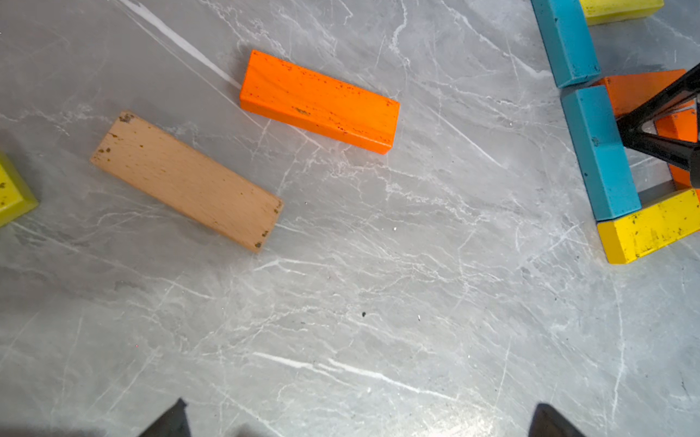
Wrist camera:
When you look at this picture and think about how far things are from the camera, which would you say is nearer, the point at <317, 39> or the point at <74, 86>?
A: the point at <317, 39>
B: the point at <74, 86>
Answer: B
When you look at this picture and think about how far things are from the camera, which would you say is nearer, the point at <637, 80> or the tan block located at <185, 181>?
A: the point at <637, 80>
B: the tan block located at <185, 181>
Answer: B
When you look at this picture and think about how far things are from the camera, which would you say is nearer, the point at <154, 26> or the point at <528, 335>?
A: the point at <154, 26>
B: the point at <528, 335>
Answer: A
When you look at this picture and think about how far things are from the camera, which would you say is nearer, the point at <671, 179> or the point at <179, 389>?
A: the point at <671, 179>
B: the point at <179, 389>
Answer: B
